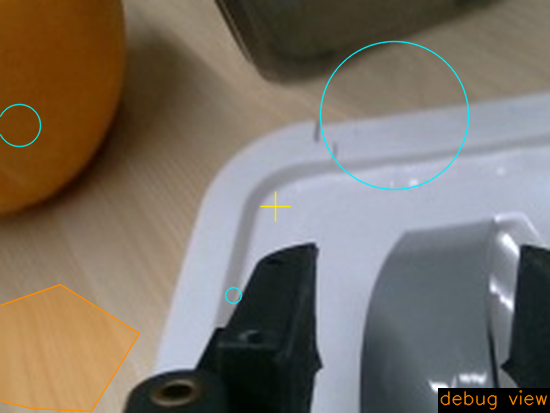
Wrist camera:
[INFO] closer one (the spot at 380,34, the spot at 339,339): the spot at 339,339
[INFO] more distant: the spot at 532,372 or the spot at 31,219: the spot at 31,219
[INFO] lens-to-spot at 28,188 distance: 22.4 cm
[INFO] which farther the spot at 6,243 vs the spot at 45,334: the spot at 6,243
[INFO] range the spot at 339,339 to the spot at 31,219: 14.2 cm
